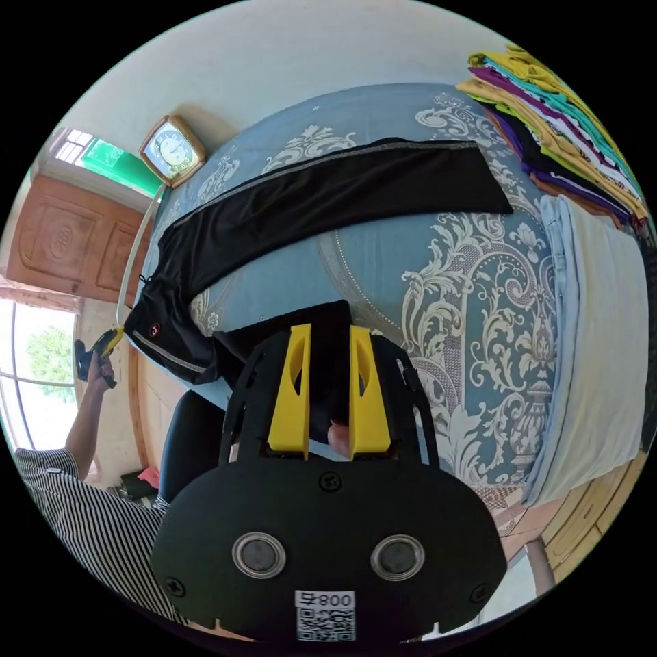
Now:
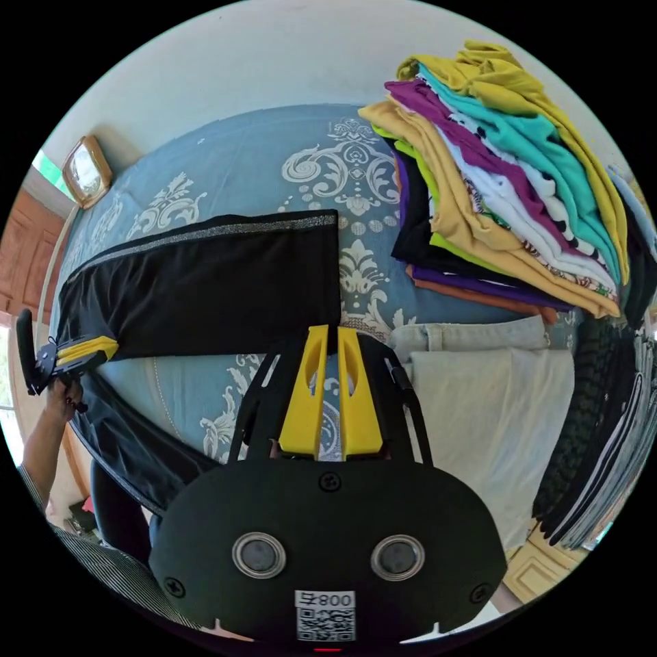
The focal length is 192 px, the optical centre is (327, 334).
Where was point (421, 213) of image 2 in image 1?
[529, 139]
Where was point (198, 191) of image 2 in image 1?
[344, 132]
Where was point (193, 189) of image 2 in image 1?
[336, 132]
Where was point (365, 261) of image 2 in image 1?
[504, 170]
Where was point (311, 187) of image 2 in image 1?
[446, 130]
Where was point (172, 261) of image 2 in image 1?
[342, 169]
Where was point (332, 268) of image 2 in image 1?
[487, 171]
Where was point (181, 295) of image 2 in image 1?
[366, 182]
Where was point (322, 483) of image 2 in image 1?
on the gripper
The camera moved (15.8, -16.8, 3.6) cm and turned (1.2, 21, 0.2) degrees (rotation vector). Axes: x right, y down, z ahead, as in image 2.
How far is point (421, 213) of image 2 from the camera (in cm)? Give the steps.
Match in image 1: (529, 139)
Lens distortion: too large to triangulate
Estimated depth ≈ 13.7 cm
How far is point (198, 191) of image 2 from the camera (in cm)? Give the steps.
Match in image 1: (344, 132)
Lens distortion: too large to triangulate
Estimated depth ≈ 23.3 cm
